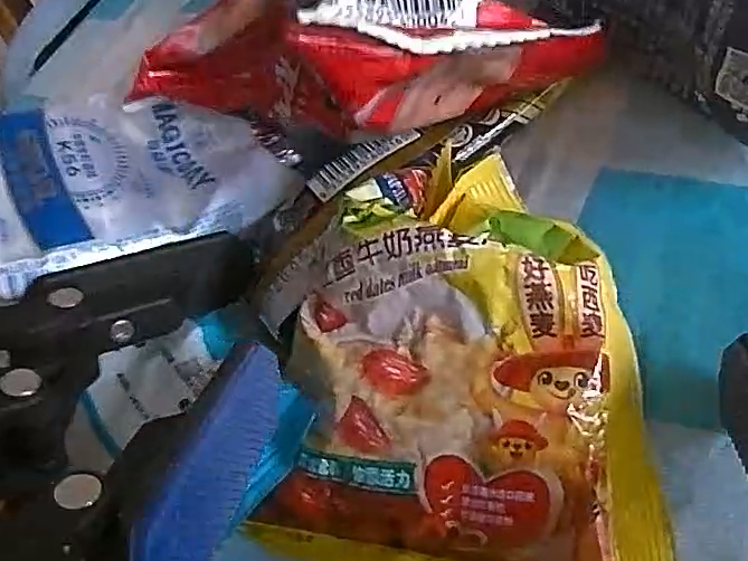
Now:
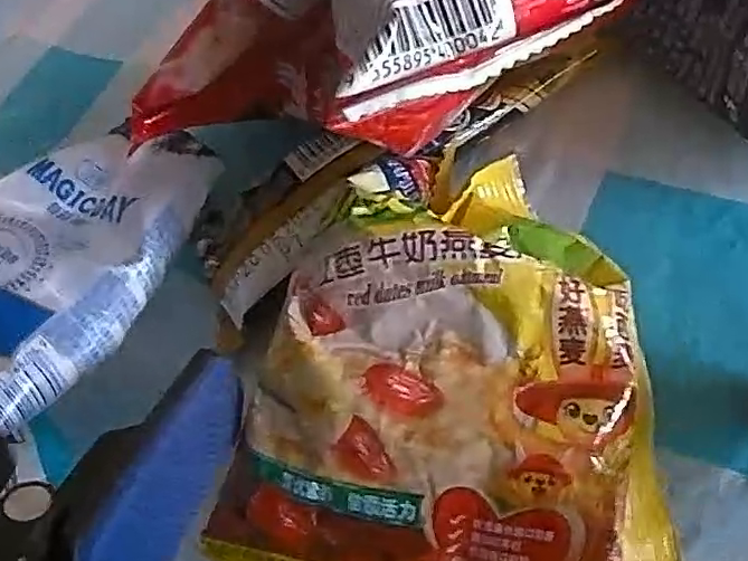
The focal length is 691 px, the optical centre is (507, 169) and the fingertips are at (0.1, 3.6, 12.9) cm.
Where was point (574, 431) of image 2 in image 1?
[546, 398]
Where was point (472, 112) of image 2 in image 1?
[474, 127]
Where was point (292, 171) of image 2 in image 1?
[314, 194]
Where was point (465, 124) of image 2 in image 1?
[468, 139]
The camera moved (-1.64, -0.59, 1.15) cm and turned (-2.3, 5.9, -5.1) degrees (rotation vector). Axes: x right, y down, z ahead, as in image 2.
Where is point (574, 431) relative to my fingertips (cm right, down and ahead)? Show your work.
Same point in image 1: (546, 398)
Lens distortion: small
Without the rotation = (546, 398) rotated by (2.3, -5.9, 5.1) degrees = (456, 367)
Parallax in x = 456 - 574 = -118 px
Pixels from centre = 456 - 507 = -51 px
Depth = (focal length * move right - pixels from centre * move ahead) / parallax = (691 * (-1.64) - (-51) * 1.15) / (-118) = (-1133.24 - (-58.65)) / (-118) = -1074.59 / (-118) = 9.1 cm
Right of the camera ~ 0.9 cm
Down from the camera ~ 3.6 cm
From the fingertips = (right, down, depth) - fingertips = (0.9, 3.6, 9.1) - (0.1, 3.6, 12.9) = (0.8, 0.0, -3.8) cm
Would the fingertips close on that exact spot? maybe
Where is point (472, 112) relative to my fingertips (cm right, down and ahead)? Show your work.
Same point in image 1: (474, 127)
Lens distortion: small
Without the rotation = (474, 127) rotated by (2.3, -5.9, 5.1) degrees = (407, 93)
Parallax in x = 407 - 472 = -65 px
Pixels from centre = 407 - 507 = -100 px
Depth = (focal length * move right - pixels from centre * move ahead) / parallax = (691 * (-1.64) - (-100) * 1.15) / (-65) = (-1133.24 - (-115)) / (-65) = -1018.24 / (-65) = 15.7 cm
Right of the camera = (x - centre x) * depth / focal length = (472 - 507) * 15.7 / 691 = -0.8 cm
Down from the camera = (y - centre y) * depth / focal length = (112 - 169) * 15.7 / 691 = -1.3 cm
From the fingertips = (right, down, depth) - fingertips = (-0.8, -1.3, 15.7) - (0.1, 3.6, 12.9) = (-0.9, -4.9, 2.8) cm
Would the fingertips close on that exact spot? no
